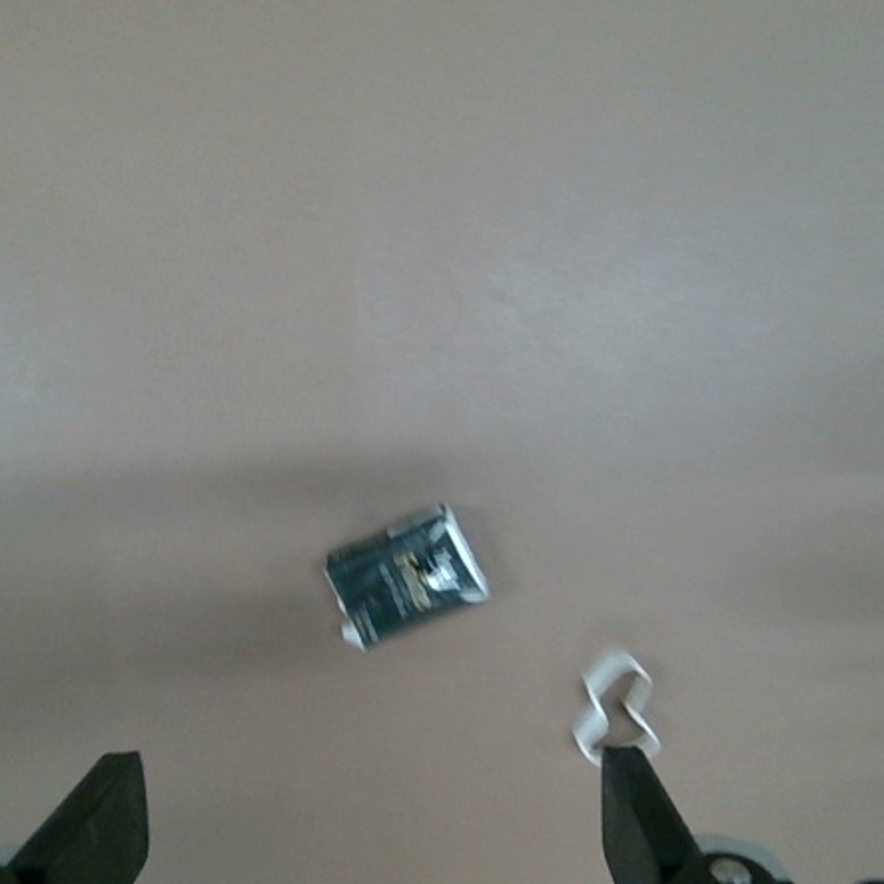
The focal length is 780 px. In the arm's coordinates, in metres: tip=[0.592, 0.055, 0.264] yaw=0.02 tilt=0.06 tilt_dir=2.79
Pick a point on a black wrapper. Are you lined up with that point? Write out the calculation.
Black wrapper: at (406, 579)
Where the gripper would land: (427, 550)
Error right in the picture: about -0.011 m
Error up in the picture: about -0.016 m
Picture right, in the arm's axes = (cos(yaw), sin(yaw)) = (cos(0.02), sin(0.02)) = (1.000, 0.020)
Picture up, in the arm's axes = (-sin(yaw), cos(yaw)) = (-0.020, 1.000)
Move = error right * picture right + error up * picture up = -0.011 * (1.000, 0.020) + (-0.016) * (-0.020, 1.000) = (-0.011, -0.016) m
Goal = tip + move = (0.592, 0.055) + (-0.011, -0.016) = (0.581, 0.039) m
Distance to move = sqrt((-0.011)^2 + (-0.016)^2) = 0.019 m
Lined up (within 0.02 m)? 0.019 < 0.02, so yes
